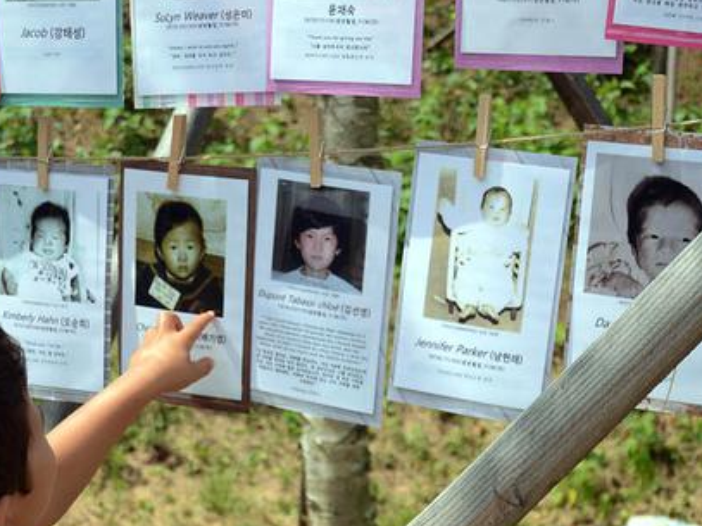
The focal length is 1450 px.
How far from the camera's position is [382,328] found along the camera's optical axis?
251cm

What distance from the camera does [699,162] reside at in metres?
2.32

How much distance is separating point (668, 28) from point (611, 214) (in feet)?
1.02

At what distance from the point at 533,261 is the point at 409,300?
8.7 inches

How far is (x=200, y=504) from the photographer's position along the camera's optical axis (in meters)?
6.39

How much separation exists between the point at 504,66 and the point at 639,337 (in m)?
0.62

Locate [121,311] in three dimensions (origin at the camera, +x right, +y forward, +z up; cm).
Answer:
(-43, 267, -9)

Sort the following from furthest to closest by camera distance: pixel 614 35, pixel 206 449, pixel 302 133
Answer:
pixel 302 133 → pixel 206 449 → pixel 614 35

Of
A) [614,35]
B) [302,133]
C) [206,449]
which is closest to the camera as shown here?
[614,35]

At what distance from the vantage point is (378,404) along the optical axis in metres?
2.48

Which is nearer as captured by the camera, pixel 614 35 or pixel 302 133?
pixel 614 35

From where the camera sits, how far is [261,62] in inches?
98.5

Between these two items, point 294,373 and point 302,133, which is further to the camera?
point 302,133

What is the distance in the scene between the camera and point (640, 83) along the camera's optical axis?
829 centimetres

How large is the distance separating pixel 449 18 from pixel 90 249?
22.2 ft

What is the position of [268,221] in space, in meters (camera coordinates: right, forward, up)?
(-0.15, 2.54, 0.07)

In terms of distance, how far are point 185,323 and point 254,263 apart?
0.17 meters

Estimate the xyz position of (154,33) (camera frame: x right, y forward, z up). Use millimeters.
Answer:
(-347, 2564, 403)

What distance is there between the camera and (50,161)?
2.70m

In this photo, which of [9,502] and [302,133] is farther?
[302,133]

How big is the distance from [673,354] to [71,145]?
665cm

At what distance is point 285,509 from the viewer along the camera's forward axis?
640 cm

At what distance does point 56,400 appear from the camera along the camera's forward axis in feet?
8.89
